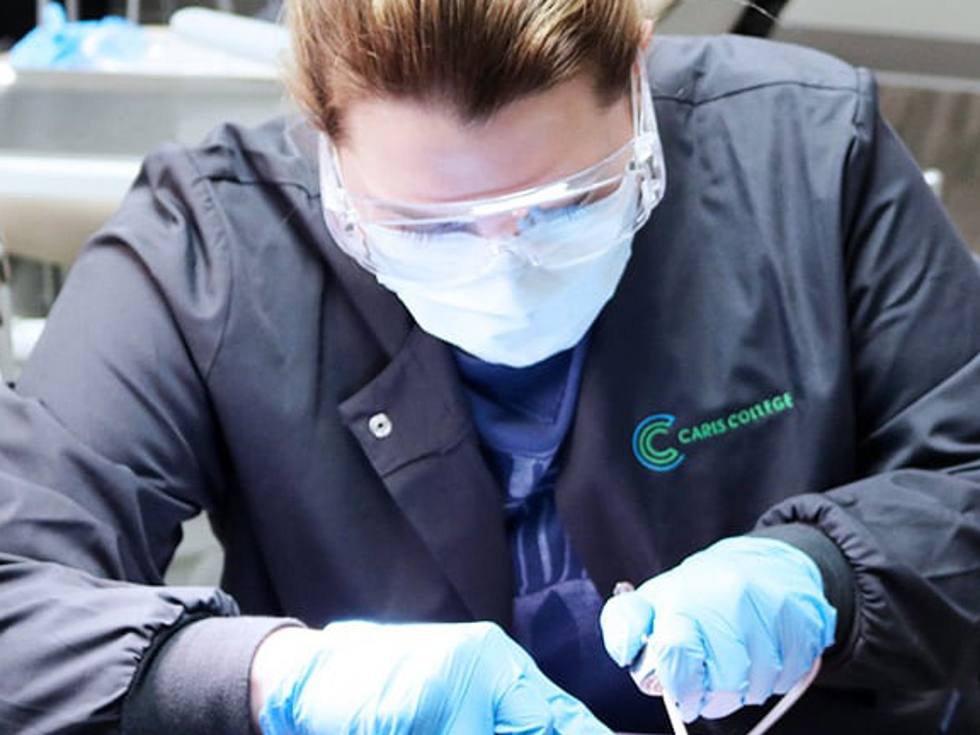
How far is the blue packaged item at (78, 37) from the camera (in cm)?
202.7
